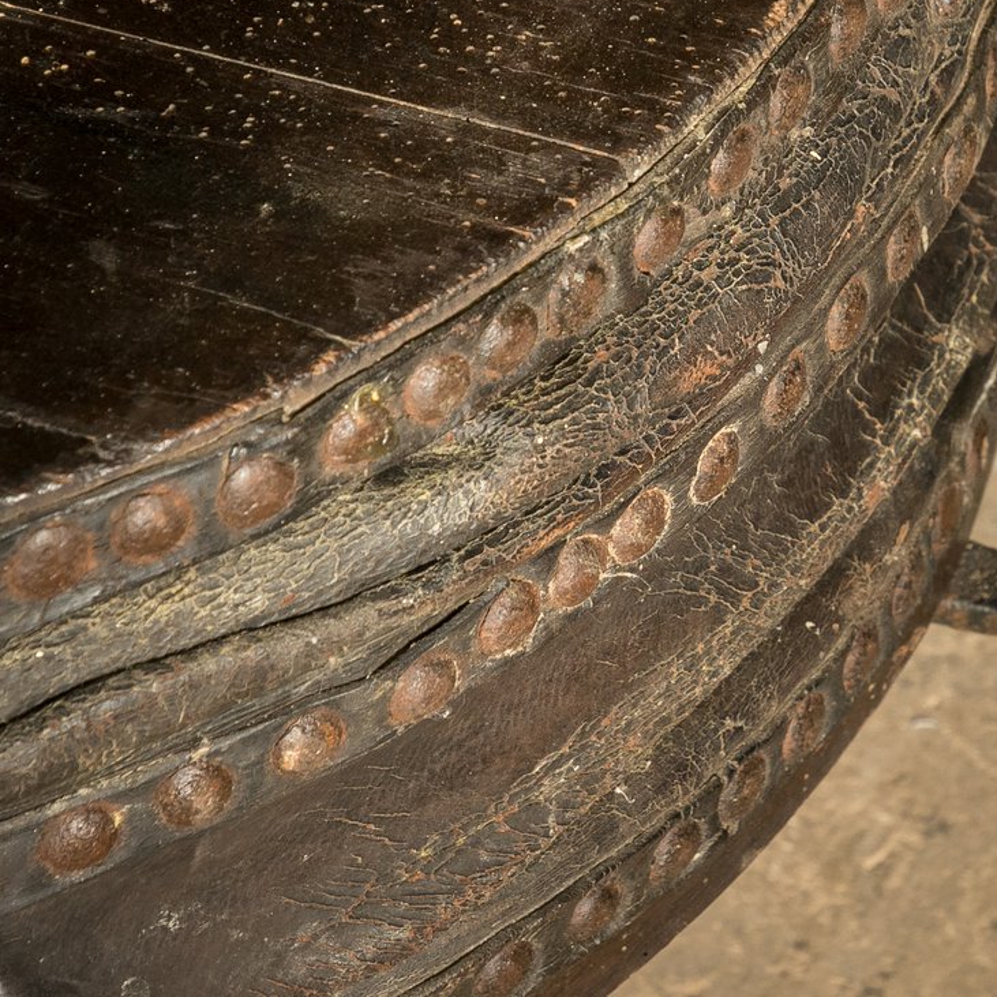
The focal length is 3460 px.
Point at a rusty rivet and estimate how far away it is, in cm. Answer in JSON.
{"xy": [150, 524], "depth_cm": 76.8}
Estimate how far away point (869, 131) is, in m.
0.88
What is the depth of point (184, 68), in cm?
83.4
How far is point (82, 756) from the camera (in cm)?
78.3
